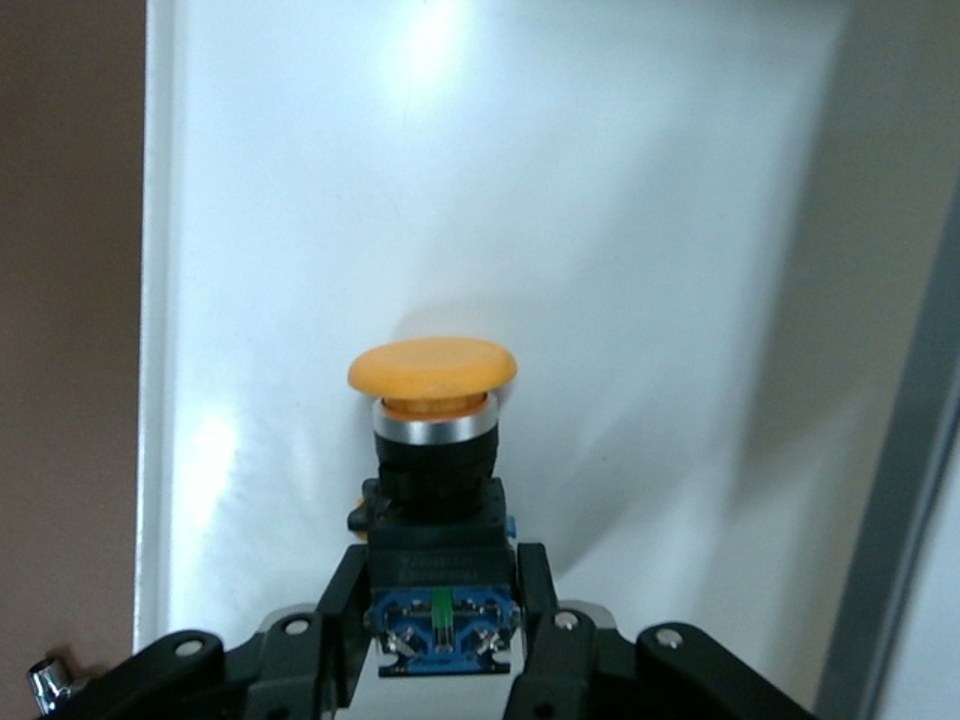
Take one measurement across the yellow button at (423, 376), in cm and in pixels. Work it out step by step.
Actual size ≈ 4.1 cm
Edge pixels: (348, 376), (513, 376)
Apparent size = 513 - 348 = 165 px
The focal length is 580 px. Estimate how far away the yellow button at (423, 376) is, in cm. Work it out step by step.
Distance = focal length · actual size / apparent size = 580 · 4.1 / 165 = 14.4 cm
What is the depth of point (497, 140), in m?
0.178
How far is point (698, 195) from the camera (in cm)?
18.2
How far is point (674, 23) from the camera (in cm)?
17.1
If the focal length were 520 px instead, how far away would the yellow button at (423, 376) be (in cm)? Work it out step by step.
Distance = focal length · actual size / apparent size = 520 · 4.1 / 165 = 12.9 cm
